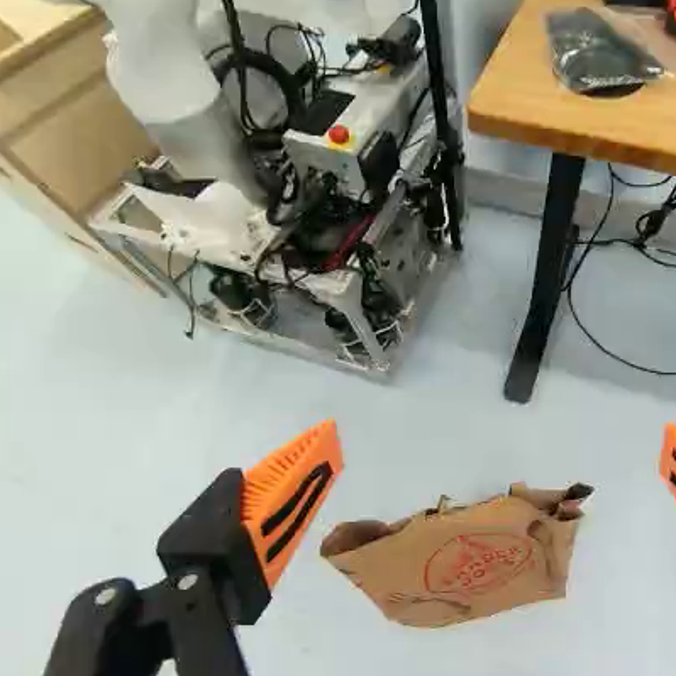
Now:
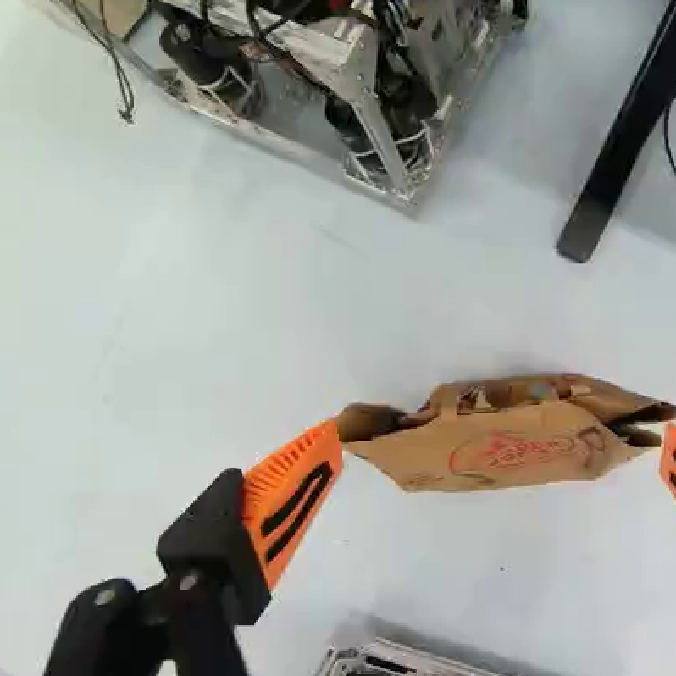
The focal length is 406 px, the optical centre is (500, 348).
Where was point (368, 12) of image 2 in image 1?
[356, 265]
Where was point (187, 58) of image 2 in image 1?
[228, 296]
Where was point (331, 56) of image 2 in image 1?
[334, 289]
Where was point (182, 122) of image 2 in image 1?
[212, 338]
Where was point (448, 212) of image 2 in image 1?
[415, 378]
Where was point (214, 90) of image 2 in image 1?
[242, 313]
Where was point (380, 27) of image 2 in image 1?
[363, 271]
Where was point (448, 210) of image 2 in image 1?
[415, 377]
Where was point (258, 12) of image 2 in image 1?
[291, 271]
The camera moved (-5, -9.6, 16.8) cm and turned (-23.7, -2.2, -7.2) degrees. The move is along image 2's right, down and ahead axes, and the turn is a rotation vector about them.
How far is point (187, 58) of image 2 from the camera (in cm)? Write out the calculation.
Same point in image 1: (228, 296)
Lens distortion: too large to triangulate
Depth ~ 57.9 cm
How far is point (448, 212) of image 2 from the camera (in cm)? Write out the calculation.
Same point in image 1: (415, 378)
Lens distortion: small
Corrected for the turn = (415, 378) rotated by (23.7, 2.2, 7.2) degrees = (434, 194)
Shift in y = 194 - 212 = -18 px
Pixels from centre = 194 - 348 = -154 px
Depth = (focal length * move down - pixels from centre * move ahead) / shift = (406 * (-9.6) - (-154) * 16.8) / (-18) = (-3897.6 - (-2587.2)) / (-18) = -1310.4 / (-18) = 72.8 cm
